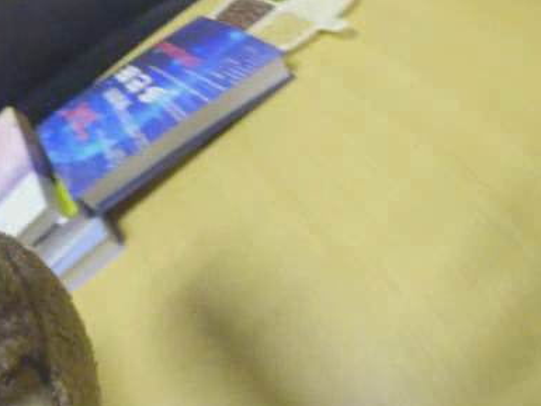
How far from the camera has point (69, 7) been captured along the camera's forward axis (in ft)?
2.165

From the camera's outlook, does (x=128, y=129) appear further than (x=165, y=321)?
Yes

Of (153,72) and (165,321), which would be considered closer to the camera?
(165,321)

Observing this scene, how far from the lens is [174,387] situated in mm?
346

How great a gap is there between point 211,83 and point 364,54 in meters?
0.169

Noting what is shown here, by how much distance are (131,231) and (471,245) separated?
0.320 m

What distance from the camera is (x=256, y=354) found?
0.342 meters

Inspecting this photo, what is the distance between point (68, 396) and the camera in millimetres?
114

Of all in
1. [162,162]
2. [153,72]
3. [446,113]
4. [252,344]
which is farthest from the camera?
[153,72]

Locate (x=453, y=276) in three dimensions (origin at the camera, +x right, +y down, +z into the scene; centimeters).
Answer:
(14.1, 5.3, 32.4)

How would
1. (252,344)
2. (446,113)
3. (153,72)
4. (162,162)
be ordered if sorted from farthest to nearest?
(153,72), (162,162), (446,113), (252,344)

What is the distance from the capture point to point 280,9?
0.548 metres

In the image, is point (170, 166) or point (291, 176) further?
point (170, 166)

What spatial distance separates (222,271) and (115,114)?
23.3 centimetres

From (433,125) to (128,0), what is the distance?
57.7 cm

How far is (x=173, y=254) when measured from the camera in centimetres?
41.7

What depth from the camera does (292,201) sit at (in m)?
0.404

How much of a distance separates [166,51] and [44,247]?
313 mm

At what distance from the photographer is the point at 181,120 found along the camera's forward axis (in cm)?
43.6

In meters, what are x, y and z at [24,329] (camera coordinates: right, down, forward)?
(-0.075, 0.045, 0.123)

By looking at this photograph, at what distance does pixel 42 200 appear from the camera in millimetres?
385

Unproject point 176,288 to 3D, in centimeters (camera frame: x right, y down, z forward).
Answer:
(-8.2, 8.7, 39.7)

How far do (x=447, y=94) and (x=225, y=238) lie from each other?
0.264 metres
